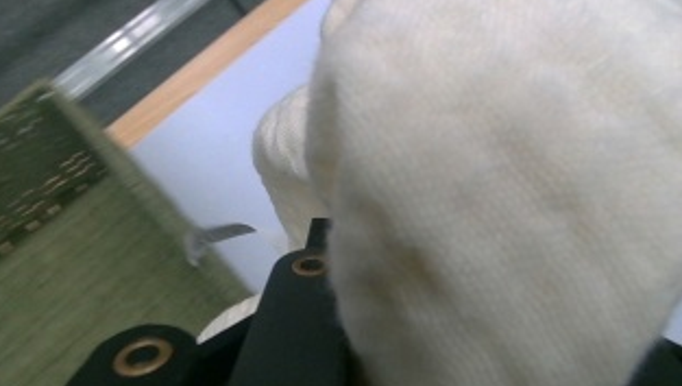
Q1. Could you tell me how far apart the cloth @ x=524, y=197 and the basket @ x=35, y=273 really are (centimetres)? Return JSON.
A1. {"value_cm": 46.2}

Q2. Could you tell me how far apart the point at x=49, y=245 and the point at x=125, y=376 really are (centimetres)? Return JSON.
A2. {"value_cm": 42.3}

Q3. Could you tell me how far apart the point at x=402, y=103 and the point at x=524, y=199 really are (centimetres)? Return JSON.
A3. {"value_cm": 1.9}

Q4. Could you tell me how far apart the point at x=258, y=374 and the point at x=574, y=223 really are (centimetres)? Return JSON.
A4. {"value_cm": 4.4}

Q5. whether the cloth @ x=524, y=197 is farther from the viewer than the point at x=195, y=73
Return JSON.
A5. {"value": false}

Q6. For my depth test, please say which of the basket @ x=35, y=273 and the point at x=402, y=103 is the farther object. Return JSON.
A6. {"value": "basket @ x=35, y=273"}

